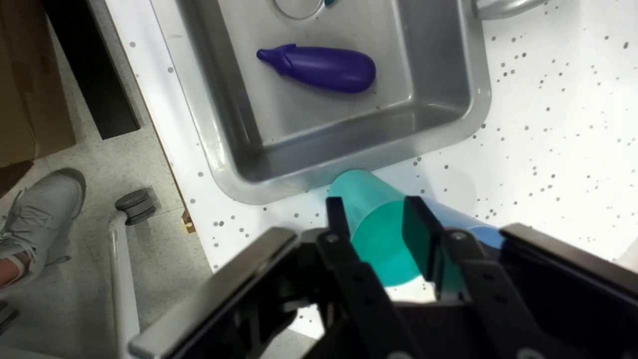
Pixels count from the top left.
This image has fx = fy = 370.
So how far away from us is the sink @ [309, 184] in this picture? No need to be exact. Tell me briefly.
Its depth is about 22cm.
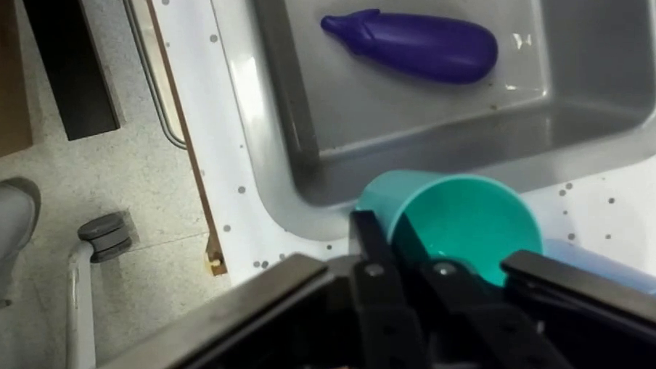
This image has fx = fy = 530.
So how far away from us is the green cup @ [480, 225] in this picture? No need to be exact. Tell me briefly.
Its depth is about 18cm.
